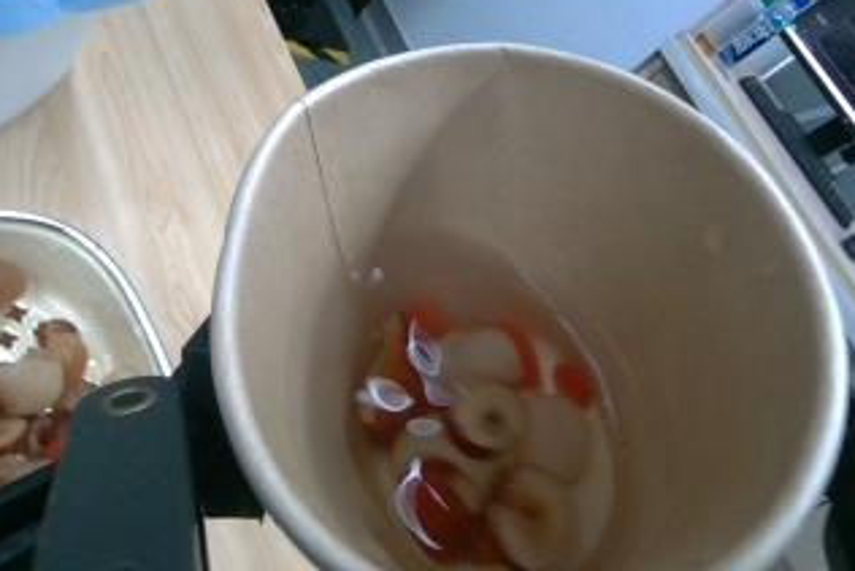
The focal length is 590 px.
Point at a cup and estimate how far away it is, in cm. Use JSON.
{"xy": [620, 193], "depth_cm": 10.9}
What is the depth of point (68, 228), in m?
0.228
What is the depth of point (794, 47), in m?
1.522
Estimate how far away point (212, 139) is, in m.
0.465
